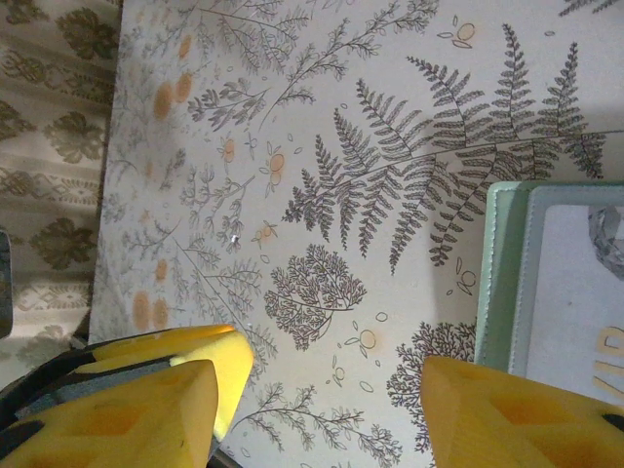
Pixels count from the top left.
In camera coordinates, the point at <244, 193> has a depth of 26.2cm.
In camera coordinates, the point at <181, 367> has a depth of 8.5cm.
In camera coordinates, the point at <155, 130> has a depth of 37.1cm.
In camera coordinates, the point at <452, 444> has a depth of 7.6cm.
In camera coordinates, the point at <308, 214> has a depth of 21.7cm.
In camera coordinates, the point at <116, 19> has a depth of 53.2cm.
